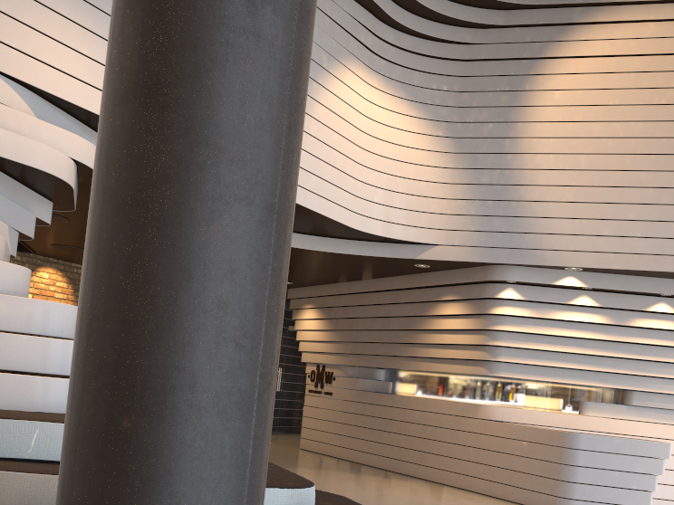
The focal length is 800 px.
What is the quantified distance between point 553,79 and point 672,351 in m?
3.40

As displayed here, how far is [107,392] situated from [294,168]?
20.6 inches

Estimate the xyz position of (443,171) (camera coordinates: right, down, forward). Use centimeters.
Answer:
(123, -92, 949)

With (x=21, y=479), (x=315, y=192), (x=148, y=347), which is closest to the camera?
(x=148, y=347)

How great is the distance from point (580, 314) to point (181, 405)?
8626 mm

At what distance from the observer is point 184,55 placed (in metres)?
1.36

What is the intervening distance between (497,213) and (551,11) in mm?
2299

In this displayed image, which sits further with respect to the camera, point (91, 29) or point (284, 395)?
point (284, 395)

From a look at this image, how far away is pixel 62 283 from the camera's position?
1166 centimetres

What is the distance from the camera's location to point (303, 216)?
8570 millimetres

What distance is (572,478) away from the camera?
846 cm

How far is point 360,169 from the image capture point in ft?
29.5

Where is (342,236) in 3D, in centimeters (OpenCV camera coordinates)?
(7, -18, 949)

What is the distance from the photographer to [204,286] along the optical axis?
131 cm

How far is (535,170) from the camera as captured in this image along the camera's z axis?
30.2ft

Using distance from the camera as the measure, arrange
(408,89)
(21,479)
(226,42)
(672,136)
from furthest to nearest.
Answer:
(408,89) > (672,136) > (21,479) > (226,42)

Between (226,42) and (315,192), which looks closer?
(226,42)

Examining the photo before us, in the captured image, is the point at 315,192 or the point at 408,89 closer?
the point at 315,192

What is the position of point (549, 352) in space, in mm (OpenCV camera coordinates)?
(2527, 1193, 9520)

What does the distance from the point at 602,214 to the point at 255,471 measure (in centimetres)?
814

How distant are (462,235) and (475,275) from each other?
558 mm

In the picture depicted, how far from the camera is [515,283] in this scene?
942 cm

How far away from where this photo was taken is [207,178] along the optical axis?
1337 millimetres
